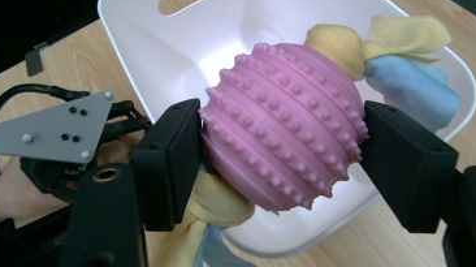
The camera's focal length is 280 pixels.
Operator: How wide does the hand have to open to take the pink toy near (282, 113)? Answer in cm. Digits only.
Robot: 4.8
